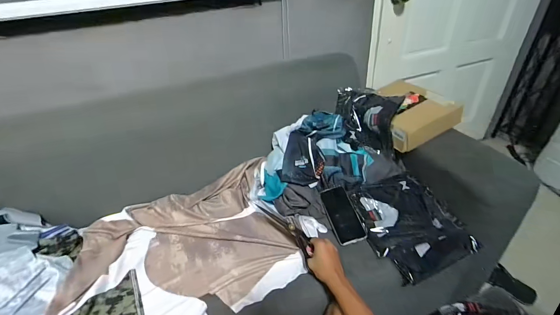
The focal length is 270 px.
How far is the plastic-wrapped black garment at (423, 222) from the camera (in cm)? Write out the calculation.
Edges: (362, 185), (439, 271)
True size ~ 31.6 cm
Size in pixels = sqrt((439 - 362)**2 + (271 - 185)**2) = 115 px
Depth = focal length * true size / size in pixels = 270 * 31.6 / 115 = 74.2 cm
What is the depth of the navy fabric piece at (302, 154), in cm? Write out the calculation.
Edges: (310, 135), (297, 184)
True size ~ 16.0 cm
Size in pixels = sqrt((310 - 297)**2 + (184 - 135)**2) = 51 px
Depth = focal length * true size / size in pixels = 270 * 16.0 / 51 = 84.7 cm
